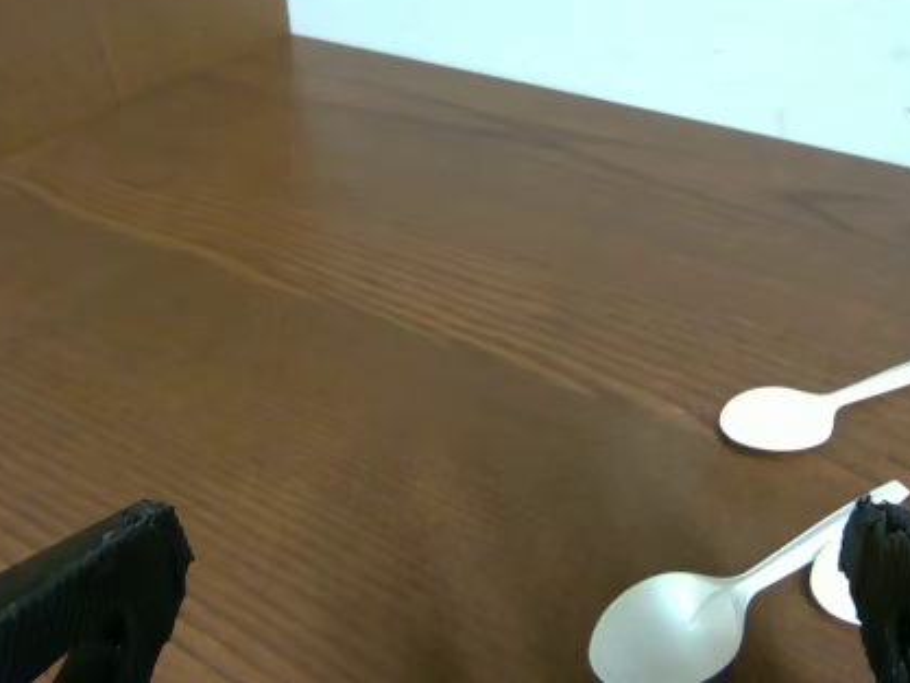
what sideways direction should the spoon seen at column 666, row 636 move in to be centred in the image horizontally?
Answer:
left
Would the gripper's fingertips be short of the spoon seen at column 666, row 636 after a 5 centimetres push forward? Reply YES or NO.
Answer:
YES
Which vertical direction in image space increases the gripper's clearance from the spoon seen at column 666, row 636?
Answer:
up
